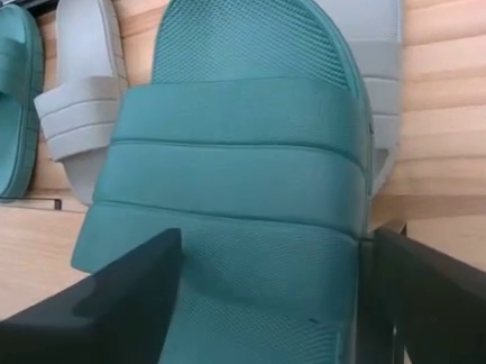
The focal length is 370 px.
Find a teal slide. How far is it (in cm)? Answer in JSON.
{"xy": [237, 165], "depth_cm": 11.7}
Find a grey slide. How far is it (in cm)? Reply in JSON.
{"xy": [78, 107], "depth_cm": 36.5}
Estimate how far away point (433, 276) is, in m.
0.078
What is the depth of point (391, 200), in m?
0.279
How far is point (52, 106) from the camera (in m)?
0.380
